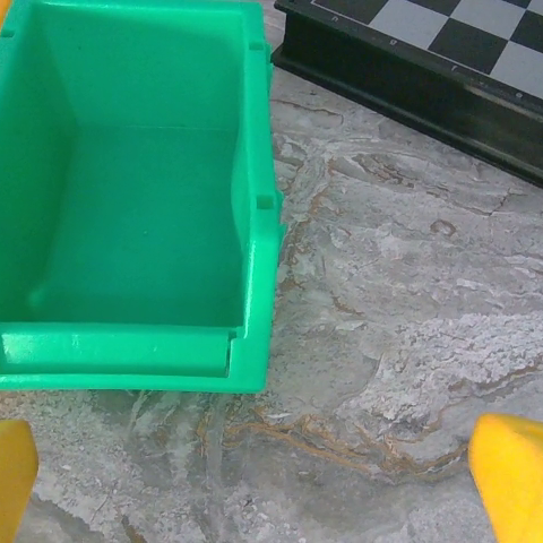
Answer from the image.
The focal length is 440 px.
Query: Looking at the image, how far left or right of the fingertips is the green bin at [101, 345]?
1. right 5.7cm
2. left 5.7cm
Result: 2. left 5.7cm
